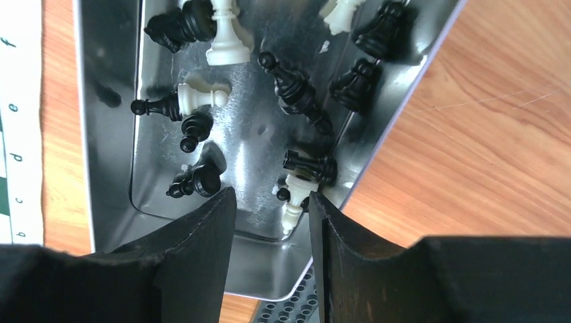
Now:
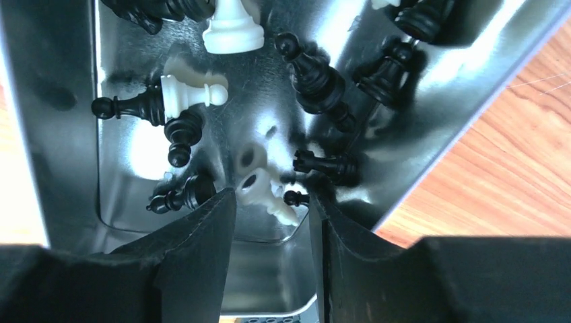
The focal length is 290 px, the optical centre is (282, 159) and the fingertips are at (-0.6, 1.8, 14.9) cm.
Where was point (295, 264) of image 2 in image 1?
[292, 263]
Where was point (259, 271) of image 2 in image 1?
[259, 268]
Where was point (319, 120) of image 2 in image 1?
[304, 124]
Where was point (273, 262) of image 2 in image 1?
[271, 261]
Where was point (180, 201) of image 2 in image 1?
[191, 186]
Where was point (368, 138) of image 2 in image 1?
[344, 142]
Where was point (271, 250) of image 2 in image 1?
[269, 249]
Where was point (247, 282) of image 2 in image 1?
[248, 276]
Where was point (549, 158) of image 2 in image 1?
[544, 173]
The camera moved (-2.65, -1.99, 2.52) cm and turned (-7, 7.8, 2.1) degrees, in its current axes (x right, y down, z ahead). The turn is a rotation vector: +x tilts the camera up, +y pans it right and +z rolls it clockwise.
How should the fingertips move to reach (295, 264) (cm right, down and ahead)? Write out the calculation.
Same point in image 1: (292, 263)
Lens distortion: small
Without the rotation = (292, 263) rotated by (7, -7.8, -2.1) degrees = (256, 225)
Disparity in x = 256 − 295 = -39 px
Pixels from centre = 256 − 282 = -26 px
Depth = (focal length × move right − pixels from centre × move ahead) ÷ disparity = (290 × (-2.65) − (-26) × 2.52) ÷ (-39) = (-768.5 − (-65.52)) ÷ (-39) = -702.98 ÷ (-39) = 18.0 cm
Right of the camera = (x − centre x) × depth ÷ focal length = (295 − 282) × 18.0 ÷ 290 = 0.8 cm
Down from the camera = (y − centre y) × depth ÷ focal length = (264 − 159) × 18.0 ÷ 290 = 6.5 cm
From the fingertips = (right, down, depth) − fingertips = (0.8, 6.5, 18.0) − (-0.6, 1.8, 14.9) = (1.4, 4.7, 3.1) cm
Would the fingertips close on that exact spot? no
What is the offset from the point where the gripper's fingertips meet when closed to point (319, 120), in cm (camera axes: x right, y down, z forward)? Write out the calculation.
Same point in image 1: (304, 124)
Lens distortion: small
Without the rotation = (304, 124) rotated by (7, -7.8, -2.1) degrees = (262, 87)
Disparity in x = 262 − 319 = -57 px
Pixels from centre = 262 − 282 = -20 px
Depth = (focal length × move right − pixels from centre × move ahead) ÷ disparity = (290 × (-2.65) − (-20) × 2.52) ÷ (-57) = (-768.5 − (-50.4)) ÷ (-57) = -718.1 ÷ (-57) = 12.6 cm
Right of the camera = (x − centre x) × depth ÷ focal length = (319 − 282) × 12.6 ÷ 290 = 1.6 cm
Down from the camera = (y − centre y) × depth ÷ focal length = (120 − 159) × 12.6 ÷ 290 = -1.7 cm
From the fingertips = (right, down, depth) − fingertips = (1.6, -1.7, 12.6) − (-0.6, 1.8, 14.9) = (2.2, -3.5, -2.3) cm
Would the fingertips close on that exact spot? no
